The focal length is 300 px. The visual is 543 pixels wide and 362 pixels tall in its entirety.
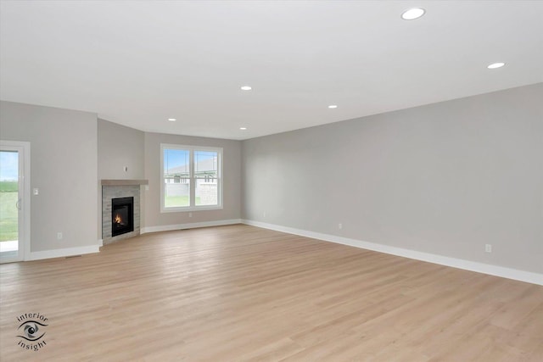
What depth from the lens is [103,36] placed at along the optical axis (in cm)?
258

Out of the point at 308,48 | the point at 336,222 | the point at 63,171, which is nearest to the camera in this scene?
the point at 308,48

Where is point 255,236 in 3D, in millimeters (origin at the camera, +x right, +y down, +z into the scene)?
(-381, 1338, 7258)

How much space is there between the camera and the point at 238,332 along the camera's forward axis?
104 inches

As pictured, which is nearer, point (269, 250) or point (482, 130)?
point (482, 130)

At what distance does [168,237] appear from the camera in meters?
7.05

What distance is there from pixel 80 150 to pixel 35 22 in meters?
3.55

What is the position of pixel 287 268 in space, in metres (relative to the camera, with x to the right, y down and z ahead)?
(0.24, 1.34, 4.61)

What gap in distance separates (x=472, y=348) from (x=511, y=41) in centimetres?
268

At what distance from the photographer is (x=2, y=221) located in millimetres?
4809

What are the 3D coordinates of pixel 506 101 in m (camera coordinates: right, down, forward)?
(3.29, -1.12, 4.20)

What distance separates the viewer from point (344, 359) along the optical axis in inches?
89.0

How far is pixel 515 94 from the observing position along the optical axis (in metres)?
4.12

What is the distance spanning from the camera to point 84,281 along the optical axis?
3969mm

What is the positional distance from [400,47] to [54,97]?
190 inches

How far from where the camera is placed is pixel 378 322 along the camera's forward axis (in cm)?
283

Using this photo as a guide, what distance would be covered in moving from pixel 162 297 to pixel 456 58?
13.5 feet

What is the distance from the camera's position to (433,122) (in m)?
4.95

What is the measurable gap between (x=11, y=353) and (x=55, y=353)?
352 millimetres

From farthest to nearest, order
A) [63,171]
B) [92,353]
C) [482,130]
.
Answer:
[63,171], [482,130], [92,353]

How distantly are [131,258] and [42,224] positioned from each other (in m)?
1.55

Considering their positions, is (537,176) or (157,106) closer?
(537,176)

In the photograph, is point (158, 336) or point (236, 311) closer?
point (158, 336)
